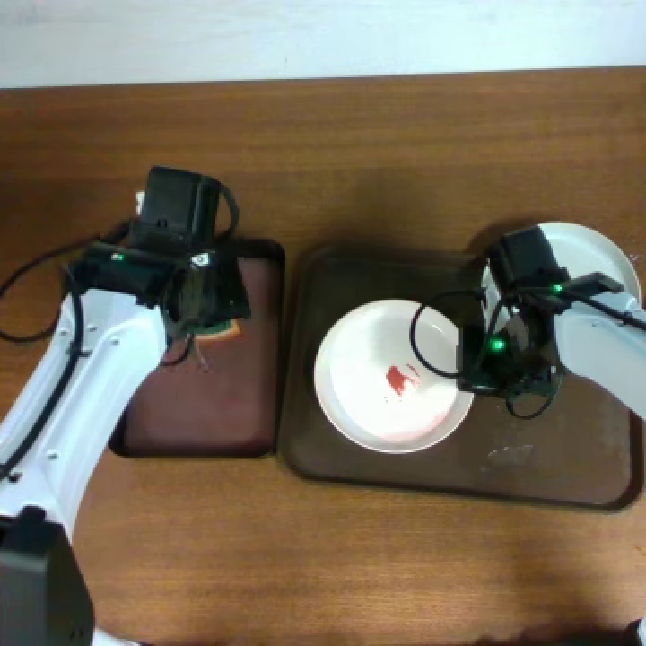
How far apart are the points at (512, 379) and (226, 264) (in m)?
0.304
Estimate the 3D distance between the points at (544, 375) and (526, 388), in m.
0.027
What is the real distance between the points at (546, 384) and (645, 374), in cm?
29.9
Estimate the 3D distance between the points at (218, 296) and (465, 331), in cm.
25.8
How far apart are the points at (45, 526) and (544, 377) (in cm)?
55.8
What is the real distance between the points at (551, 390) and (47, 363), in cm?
52.2
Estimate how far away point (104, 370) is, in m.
0.511
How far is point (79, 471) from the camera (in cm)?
48.2
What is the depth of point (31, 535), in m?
0.421
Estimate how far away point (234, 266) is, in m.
0.759
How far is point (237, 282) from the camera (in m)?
0.759
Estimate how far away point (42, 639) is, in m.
0.427
